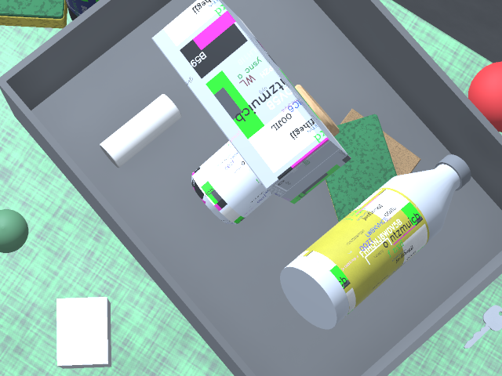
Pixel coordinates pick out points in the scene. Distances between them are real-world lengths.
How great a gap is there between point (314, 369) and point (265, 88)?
29.4 cm

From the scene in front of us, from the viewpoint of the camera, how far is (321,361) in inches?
42.81

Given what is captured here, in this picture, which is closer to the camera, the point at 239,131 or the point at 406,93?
the point at 239,131

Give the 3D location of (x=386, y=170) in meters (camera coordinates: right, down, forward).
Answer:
(0.121, -0.016, 1.063)

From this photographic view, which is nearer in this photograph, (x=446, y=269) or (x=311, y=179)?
(x=311, y=179)

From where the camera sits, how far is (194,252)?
3.609ft

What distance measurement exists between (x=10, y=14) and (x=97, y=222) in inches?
8.27

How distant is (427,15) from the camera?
2.03 meters

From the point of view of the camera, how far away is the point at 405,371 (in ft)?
3.59

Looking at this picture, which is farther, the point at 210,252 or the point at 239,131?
the point at 210,252

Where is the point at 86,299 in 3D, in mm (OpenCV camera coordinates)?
(-143, 97, 1033)

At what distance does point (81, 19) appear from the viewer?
3.331ft

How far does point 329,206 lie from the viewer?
1.12 meters

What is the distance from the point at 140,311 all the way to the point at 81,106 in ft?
0.66

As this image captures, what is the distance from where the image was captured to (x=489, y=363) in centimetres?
109.9

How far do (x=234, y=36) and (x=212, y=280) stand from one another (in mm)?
258

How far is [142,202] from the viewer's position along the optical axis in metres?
1.11

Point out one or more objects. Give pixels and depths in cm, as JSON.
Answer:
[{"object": "cylinder", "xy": [140, 130], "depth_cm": 109.1}, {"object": "key", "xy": [490, 323], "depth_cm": 110.4}]
